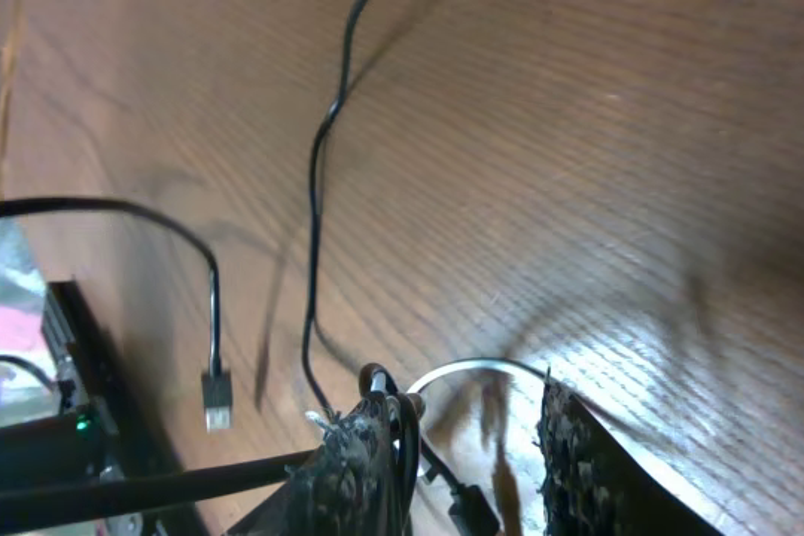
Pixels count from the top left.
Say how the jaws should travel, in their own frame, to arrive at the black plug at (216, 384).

Left 14.4cm, down 11.5cm, forward 16.2cm.

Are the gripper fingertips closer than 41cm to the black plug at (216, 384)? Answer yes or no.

Yes.

